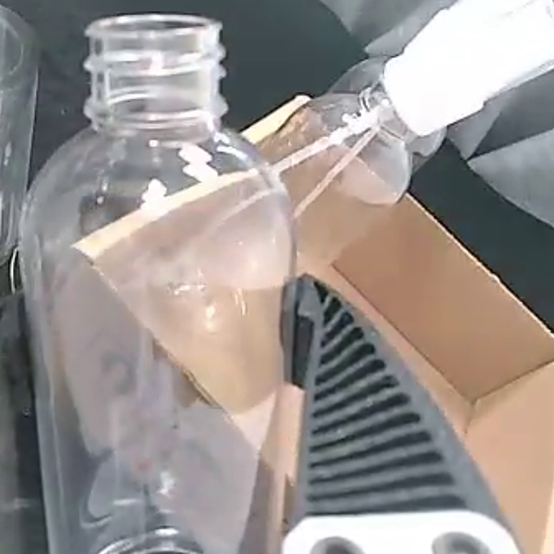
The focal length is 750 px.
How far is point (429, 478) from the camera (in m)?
0.09
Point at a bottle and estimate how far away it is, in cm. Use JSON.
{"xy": [159, 243], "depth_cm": 10.6}
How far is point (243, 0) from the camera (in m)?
0.44
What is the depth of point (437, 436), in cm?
9.3
